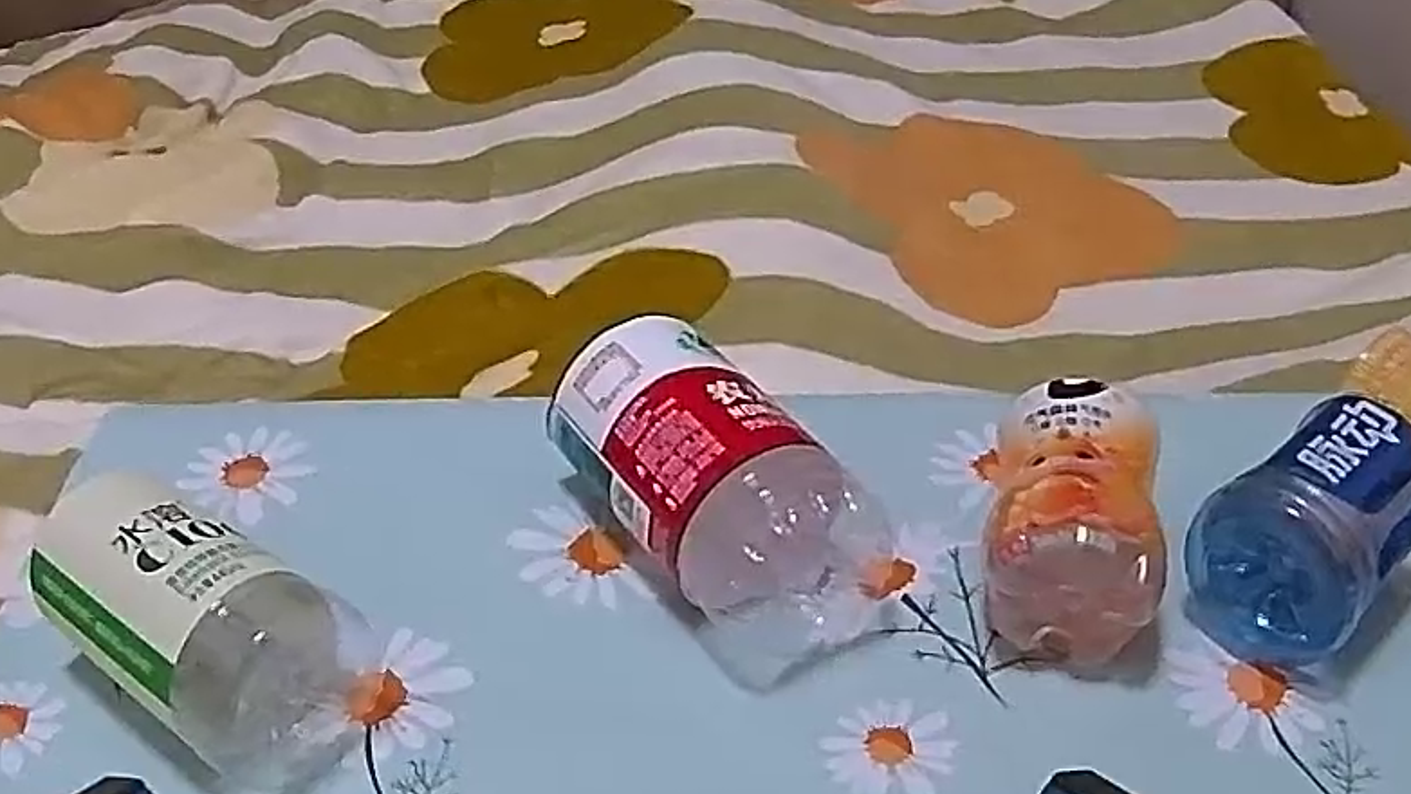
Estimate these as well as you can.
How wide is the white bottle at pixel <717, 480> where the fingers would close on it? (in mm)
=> 60
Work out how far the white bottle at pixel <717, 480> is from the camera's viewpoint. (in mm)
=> 403
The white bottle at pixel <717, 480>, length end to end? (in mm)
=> 130
